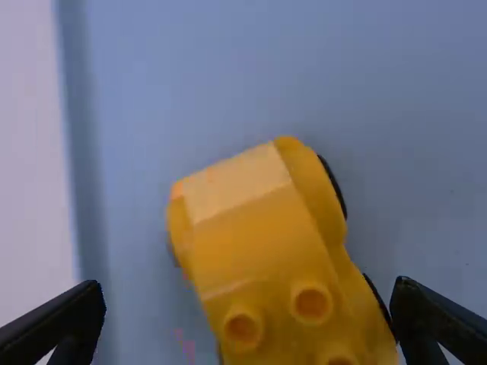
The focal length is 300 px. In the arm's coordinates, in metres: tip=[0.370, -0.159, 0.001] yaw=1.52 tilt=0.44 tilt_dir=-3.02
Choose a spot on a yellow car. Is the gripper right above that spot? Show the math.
Yellow car: at (254, 246)
Where the gripper would land: (246, 295)
Offset right in the image ≈ 0.004 m
Offset up in the image ≈ 0.019 m
Image right, in the arm's axes = (cos(yaw), sin(yaw)) = (cos(1.52), sin(1.52)) = (0.051, 0.999)
Image up, in the arm's axes = (-sin(yaw), cos(yaw)) = (-0.999, 0.051)
Move = offset right × image right + offset up × image up = 0.004 × (0.051, 0.999) + 0.019 × (-0.999, 0.051) = (-0.019, 0.005) m
Goal = tip + move = (0.370, -0.159) + (-0.019, 0.005) = (0.351, -0.154) m
Length of the move = √((-0.019)² + 0.005²) = 0.01965 m
Lined up (within 0.02 m)? 0.01965 < 0.02, so yes
